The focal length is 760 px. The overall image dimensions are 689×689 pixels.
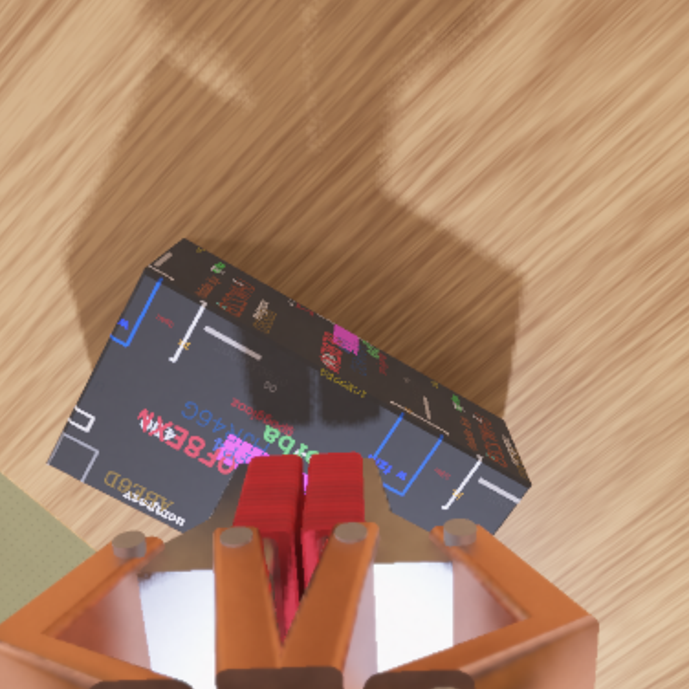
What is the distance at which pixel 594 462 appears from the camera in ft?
0.628

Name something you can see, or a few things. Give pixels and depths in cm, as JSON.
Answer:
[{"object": "box", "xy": [266, 391], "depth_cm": 15.0}]

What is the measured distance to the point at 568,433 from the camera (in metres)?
0.189

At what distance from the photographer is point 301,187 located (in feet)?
0.565

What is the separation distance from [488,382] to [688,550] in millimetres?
72

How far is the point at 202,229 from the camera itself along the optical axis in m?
0.176

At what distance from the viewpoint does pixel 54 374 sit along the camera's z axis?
188mm

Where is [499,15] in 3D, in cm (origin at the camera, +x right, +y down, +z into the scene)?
(3.2, -6.9, 16.0)

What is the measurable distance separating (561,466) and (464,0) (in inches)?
4.39

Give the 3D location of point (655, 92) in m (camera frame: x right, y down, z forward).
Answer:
(0.067, -0.054, 0.164)

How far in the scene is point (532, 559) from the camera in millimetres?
201

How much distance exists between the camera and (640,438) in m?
0.189

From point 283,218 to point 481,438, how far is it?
0.067 m

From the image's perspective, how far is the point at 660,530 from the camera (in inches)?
7.75
